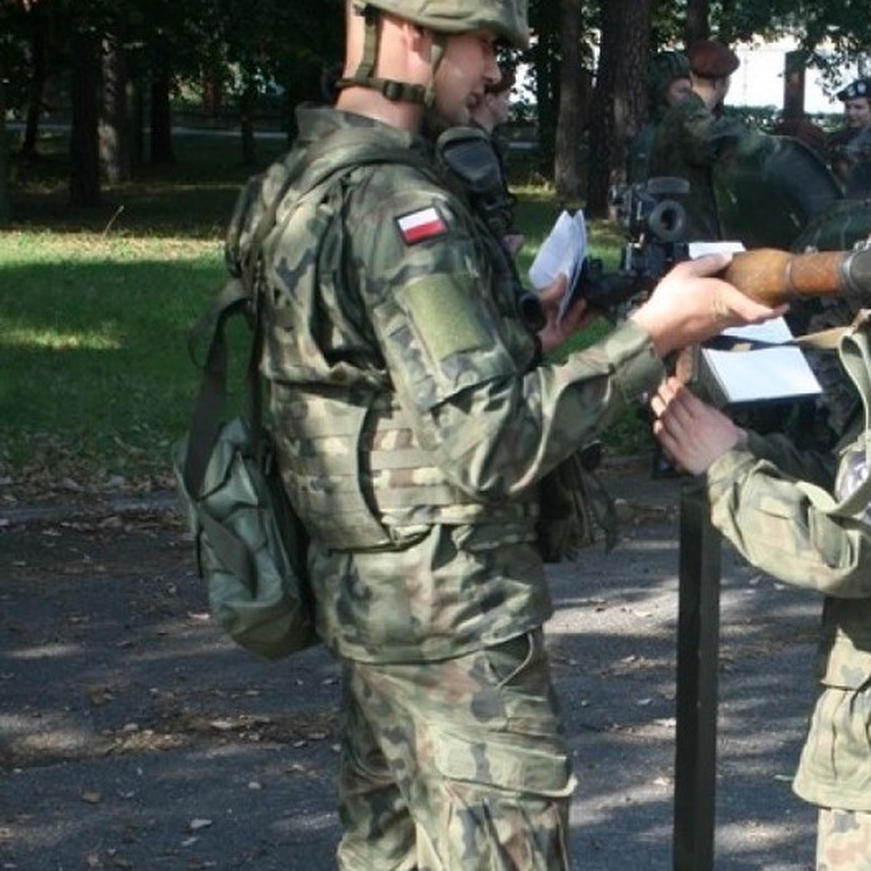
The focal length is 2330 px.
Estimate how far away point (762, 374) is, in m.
3.63
